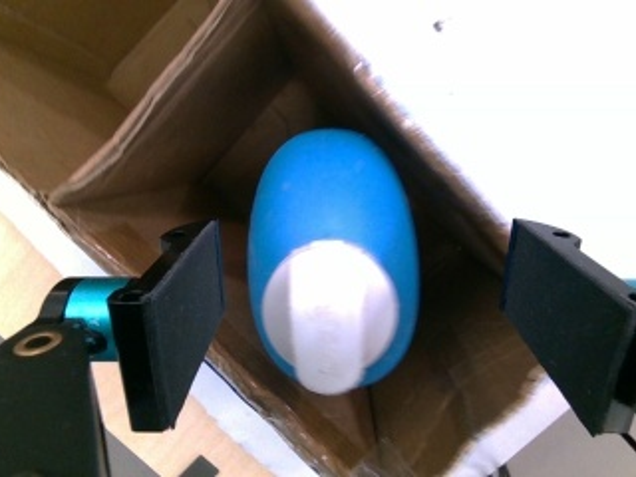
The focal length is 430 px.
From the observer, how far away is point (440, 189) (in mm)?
144

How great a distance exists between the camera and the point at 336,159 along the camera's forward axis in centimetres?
12.3

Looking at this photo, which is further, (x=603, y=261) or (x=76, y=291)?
(x=603, y=261)

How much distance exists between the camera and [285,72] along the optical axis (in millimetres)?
256

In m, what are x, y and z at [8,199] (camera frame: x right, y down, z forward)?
(-0.226, -0.028, 0.318)

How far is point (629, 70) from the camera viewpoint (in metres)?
0.27

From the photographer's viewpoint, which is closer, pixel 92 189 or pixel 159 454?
pixel 92 189

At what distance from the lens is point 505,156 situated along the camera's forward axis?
283 mm

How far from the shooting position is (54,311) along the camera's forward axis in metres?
0.08

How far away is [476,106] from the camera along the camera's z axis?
0.28 metres

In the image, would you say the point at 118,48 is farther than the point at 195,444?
No

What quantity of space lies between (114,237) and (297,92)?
0.17 m

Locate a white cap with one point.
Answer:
[330, 315]

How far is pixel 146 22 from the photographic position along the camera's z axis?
0.27m

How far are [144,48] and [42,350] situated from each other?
0.27 m

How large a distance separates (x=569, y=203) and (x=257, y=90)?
0.706 ft

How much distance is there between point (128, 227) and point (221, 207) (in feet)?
0.39

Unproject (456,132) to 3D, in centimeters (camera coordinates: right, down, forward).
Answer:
(9.1, -7.0, 28.2)
